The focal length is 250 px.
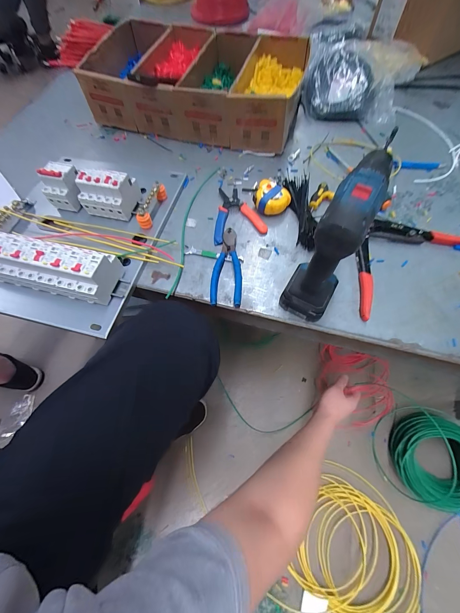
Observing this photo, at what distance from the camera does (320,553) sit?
619mm

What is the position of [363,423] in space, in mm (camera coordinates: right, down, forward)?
(393, 344, 732)

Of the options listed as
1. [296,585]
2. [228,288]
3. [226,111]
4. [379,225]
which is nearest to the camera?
[228,288]

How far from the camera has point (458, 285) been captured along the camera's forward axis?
45.5 centimetres

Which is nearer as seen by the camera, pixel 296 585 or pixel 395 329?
pixel 395 329

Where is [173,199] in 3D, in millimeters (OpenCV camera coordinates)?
(-124, -237, 551)

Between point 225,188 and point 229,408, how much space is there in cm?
62.6

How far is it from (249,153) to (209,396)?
702 millimetres

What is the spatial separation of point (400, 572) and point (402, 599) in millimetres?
49

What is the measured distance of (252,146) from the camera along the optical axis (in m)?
0.619

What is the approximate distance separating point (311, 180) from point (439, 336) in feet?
1.294

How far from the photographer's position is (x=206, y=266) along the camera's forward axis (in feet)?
1.546

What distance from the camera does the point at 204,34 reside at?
73.9 cm

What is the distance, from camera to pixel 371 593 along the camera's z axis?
594 mm

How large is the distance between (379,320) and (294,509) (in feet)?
1.021

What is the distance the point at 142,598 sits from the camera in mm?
178

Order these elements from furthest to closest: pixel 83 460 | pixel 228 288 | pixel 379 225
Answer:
pixel 379 225 → pixel 228 288 → pixel 83 460

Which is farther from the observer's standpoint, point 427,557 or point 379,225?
point 427,557

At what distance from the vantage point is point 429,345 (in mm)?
401

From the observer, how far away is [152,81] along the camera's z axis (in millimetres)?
556

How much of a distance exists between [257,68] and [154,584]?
3.283ft

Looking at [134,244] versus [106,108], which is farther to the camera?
[106,108]

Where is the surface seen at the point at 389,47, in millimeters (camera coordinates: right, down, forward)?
(528, -858, 824)
